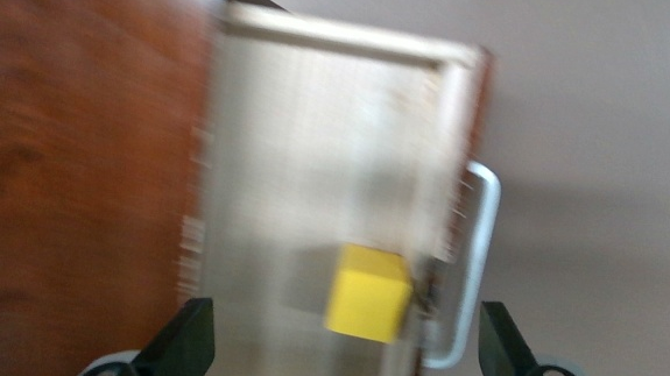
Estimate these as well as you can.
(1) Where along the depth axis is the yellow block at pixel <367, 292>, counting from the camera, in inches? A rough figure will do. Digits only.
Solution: 12
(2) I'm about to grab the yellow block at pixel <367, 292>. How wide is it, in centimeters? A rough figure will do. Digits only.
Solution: 6
